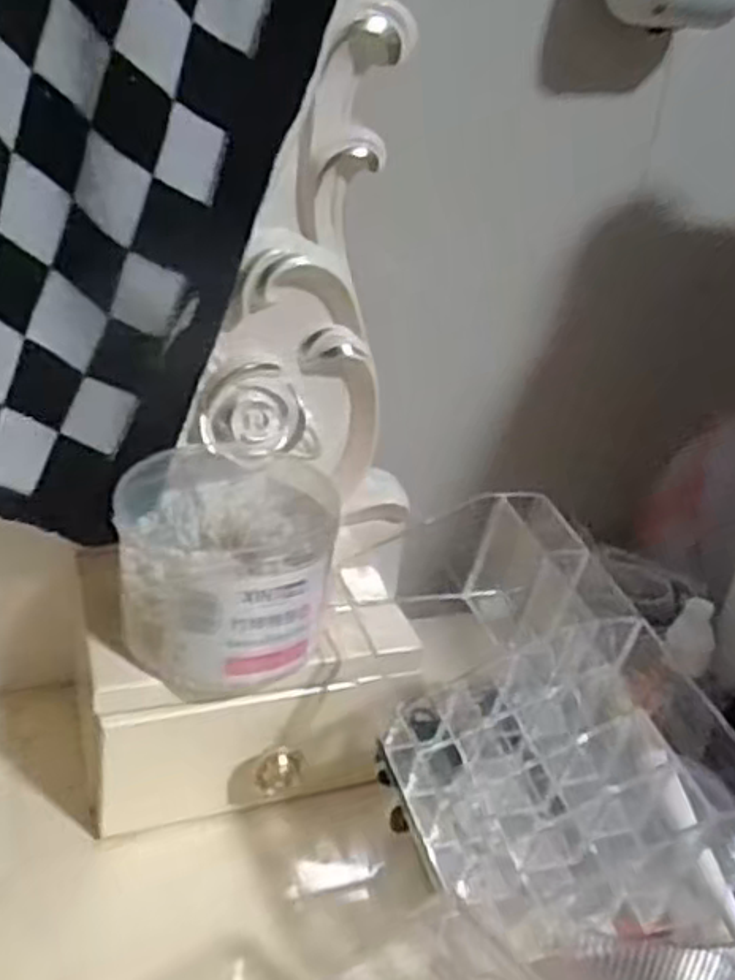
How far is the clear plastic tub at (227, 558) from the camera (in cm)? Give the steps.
Edges: (202, 446), (202, 701)
True size: about 14.0 cm
Apparent size = 701 - 446 = 255 px
Focal length: about 950 px
Depth = focal length * true size / apparent size = 950 * 14.0 / 255 = 52.2 cm
